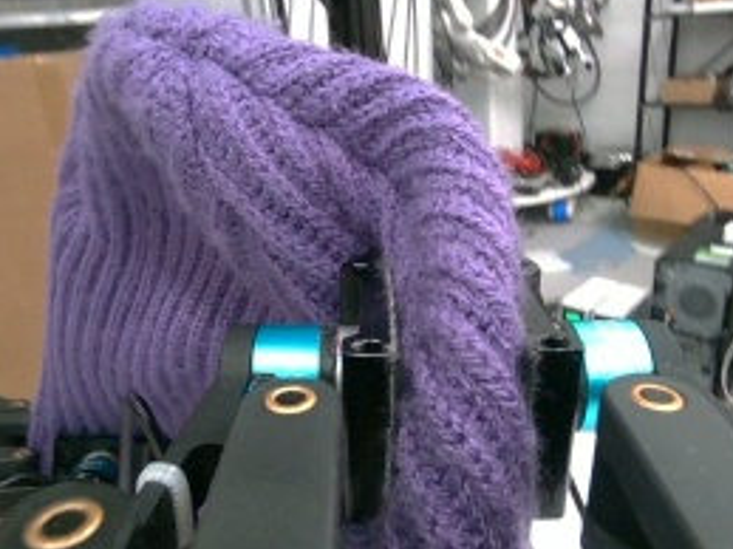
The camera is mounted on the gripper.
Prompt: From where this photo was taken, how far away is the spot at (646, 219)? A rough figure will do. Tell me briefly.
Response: 247 centimeters from the camera.

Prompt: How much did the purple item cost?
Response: Can't tell from the photo.

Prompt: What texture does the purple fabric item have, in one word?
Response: Ribbed

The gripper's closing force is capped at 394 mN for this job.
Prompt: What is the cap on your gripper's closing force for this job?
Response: The closing force is capped at 394 mN.

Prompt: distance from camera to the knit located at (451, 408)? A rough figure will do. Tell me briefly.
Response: Close to 8 centimeters.

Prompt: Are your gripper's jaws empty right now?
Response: No, they are holding a fabric item.

